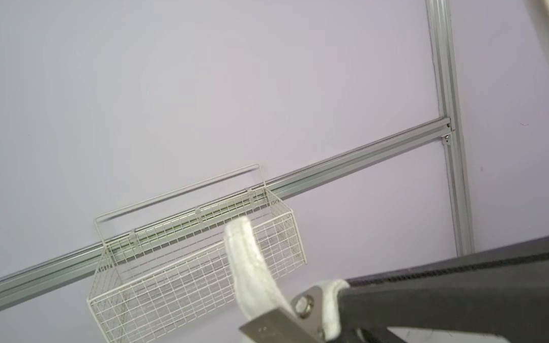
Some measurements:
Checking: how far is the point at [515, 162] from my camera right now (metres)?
0.61 metres
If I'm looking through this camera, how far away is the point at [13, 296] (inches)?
21 inches
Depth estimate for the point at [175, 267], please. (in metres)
0.59 metres
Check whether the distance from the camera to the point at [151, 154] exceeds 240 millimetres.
yes
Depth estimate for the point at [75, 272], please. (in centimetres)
55 centimetres
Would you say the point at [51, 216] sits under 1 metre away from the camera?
yes
